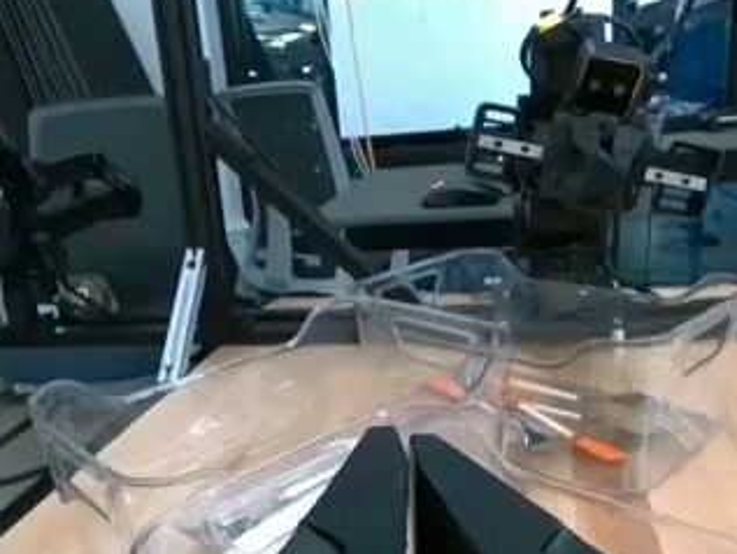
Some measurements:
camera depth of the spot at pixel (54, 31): 9.5 feet.
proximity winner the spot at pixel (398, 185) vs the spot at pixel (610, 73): The spot at pixel (610, 73).
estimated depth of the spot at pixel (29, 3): 9.4 feet.
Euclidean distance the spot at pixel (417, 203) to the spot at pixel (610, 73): 2.2 feet.
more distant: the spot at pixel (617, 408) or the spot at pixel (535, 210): The spot at pixel (535, 210).
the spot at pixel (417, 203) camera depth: 4.1 feet.
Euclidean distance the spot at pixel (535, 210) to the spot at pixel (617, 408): 0.7 feet.
